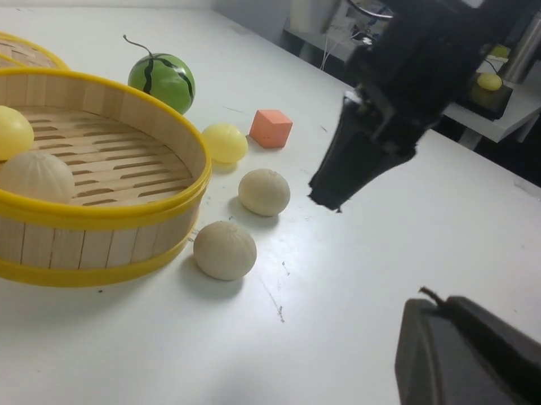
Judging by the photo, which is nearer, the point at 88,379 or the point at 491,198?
the point at 88,379

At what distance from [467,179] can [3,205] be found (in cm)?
64.7

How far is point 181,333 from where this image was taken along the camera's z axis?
35.0cm

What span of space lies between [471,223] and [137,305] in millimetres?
456

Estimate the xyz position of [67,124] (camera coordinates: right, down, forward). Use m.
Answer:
(-0.191, -0.074, 0.470)

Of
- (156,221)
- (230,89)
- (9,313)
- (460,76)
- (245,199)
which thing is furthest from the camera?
(230,89)

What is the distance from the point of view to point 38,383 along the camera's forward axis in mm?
285

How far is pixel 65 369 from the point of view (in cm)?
29.8

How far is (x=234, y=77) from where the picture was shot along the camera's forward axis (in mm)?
802

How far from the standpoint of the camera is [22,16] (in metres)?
0.719

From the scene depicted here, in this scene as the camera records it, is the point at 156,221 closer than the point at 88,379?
No

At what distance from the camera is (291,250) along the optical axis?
475 mm

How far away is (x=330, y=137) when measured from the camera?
72.7 centimetres

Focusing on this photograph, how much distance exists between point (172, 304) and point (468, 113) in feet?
2.952

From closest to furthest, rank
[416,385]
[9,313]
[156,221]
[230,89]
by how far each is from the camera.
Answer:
[416,385]
[9,313]
[156,221]
[230,89]

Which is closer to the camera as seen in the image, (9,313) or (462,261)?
(9,313)

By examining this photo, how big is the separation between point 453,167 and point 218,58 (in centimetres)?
41.2

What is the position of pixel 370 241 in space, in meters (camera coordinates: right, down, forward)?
(0.103, 0.041, 0.534)

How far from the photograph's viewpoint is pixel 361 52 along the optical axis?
0.311 metres

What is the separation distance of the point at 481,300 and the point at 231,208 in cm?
26.1

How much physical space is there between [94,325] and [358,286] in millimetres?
238

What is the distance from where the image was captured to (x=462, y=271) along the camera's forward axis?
1.796 feet

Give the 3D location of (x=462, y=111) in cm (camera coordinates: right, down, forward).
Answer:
(39.7, -18.9, 109.2)
